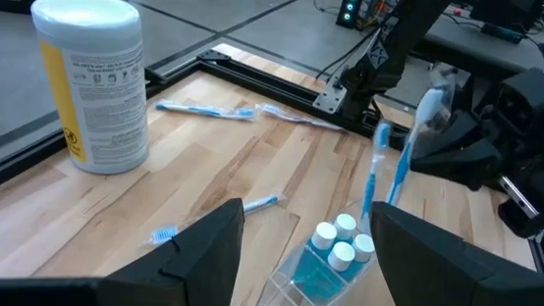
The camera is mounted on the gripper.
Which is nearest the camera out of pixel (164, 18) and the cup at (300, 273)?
The cup at (300, 273), I think.
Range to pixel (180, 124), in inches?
It's about 22.7in away.
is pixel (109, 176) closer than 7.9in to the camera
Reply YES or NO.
NO.
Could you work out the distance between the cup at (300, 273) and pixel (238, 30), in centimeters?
Around 322.4cm.
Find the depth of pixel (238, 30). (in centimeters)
Somewhere near 324.4cm.
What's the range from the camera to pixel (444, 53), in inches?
Roughly 34.0in from the viewpoint.
